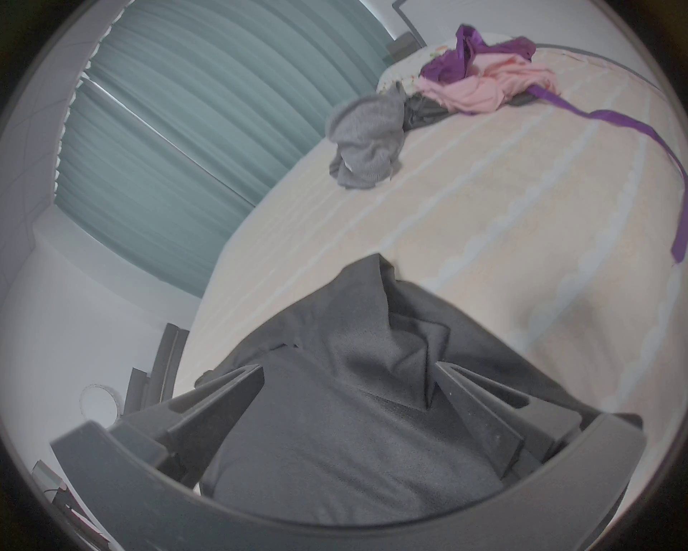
**Question:** How far off is point [463, 193] from whoever took this picture?
a. 8.1 cm b. 16.4 cm c. 11.5 cm d. 23.3 cm
**Answer:** b. 16.4 cm

**Question:** From where the camera stands, is point [321, 284] or point [376, 248] closer?
a. point [376, 248] b. point [321, 284]
**Answer:** a. point [376, 248]

**Question:** What depth does the camera see point [198, 199] at?
a. 84.9 cm b. 56.5 cm c. 127.6 cm
**Answer:** c. 127.6 cm

**Question:** Of point [428, 428] and point [385, 271], which sits deeper in the scene?
a. point [428, 428] b. point [385, 271]
**Answer:** b. point [385, 271]

**Question:** the depth at point [182, 190]?
a. 117.8 cm b. 182.7 cm
**Answer:** a. 117.8 cm

**Question:** Point [321, 284] is how far from point [463, 193]?
a. 12.0 cm b. 31.8 cm c. 7.4 cm d. 19.6 cm
**Answer:** d. 19.6 cm

**Question:** Estimate how far point [198, 199] lies from point [385, 271] in the physical scene.
a. 549.9 cm b. 181.7 cm c. 316.1 cm
**Answer:** b. 181.7 cm

**Question:** What distance is there between point [428, 428] and point [182, 190]?
a. 73.9 cm b. 120.6 cm c. 196.8 cm
**Answer:** c. 196.8 cm

